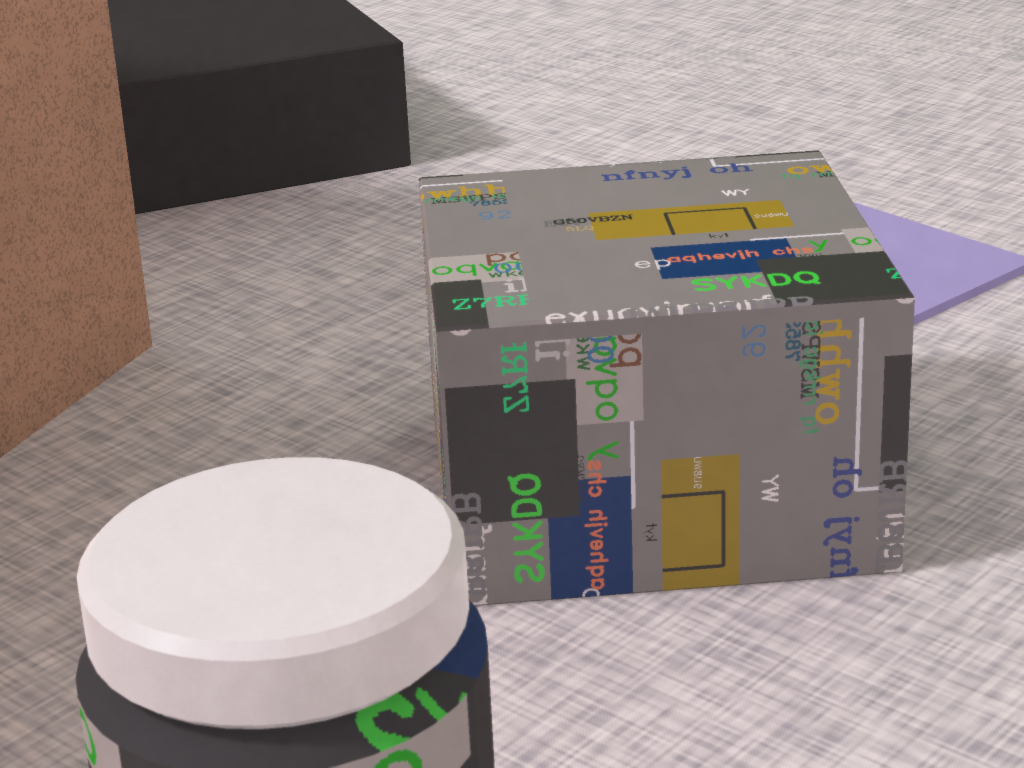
| farther from lens, the jar @ (283,625) or the box @ (665,376) | The box |
| depth of the spot at pixel (897,721) | 0.45 m |
| straight-line distance the jar @ (283,625) to the box @ (665,376) | 0.19 m |
| straight-line distance the spot at pixel (719,431) to the spot at pixel (812,315) | 0.04 m |
| straight-line distance the spot at pixel (71,600) to the spot at pixel (647,376) | 0.15 m |
| distance from camera to the spot at pixel (719,431) | 0.48 m |
